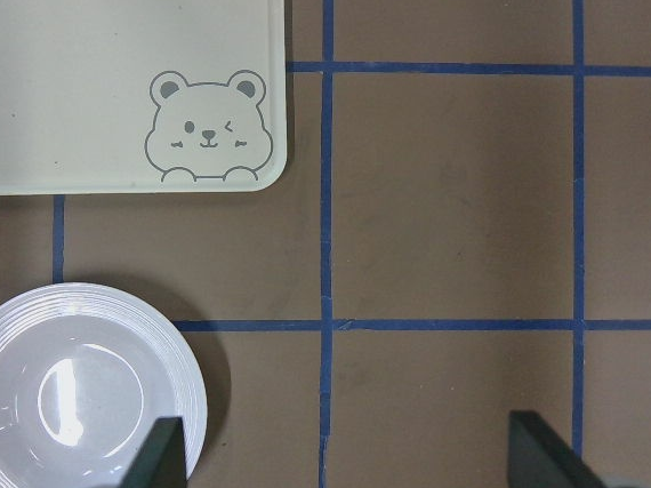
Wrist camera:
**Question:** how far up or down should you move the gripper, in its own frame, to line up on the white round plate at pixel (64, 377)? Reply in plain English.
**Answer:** The gripper's vertical error to the white round plate at pixel (64, 377), expressed in its own frame, is 10.7 centimeters down.

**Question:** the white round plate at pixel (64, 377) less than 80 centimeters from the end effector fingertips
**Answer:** Yes

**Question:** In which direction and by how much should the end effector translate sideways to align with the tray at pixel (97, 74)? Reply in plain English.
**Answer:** The side-to-side move that centers the gripper on the tray at pixel (97, 74) is 20.1 centimeters to the left.

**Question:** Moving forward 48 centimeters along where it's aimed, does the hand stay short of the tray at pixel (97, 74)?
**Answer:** No

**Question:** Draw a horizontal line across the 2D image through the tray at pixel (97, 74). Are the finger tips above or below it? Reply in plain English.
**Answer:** The finger tips appear below the tray at pixel (97, 74) in the 2D image.

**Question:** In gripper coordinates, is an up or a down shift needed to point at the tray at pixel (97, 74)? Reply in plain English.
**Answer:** To aim directly at the tray at pixel (97, 74), the end effector must shift, in its own frame, up.

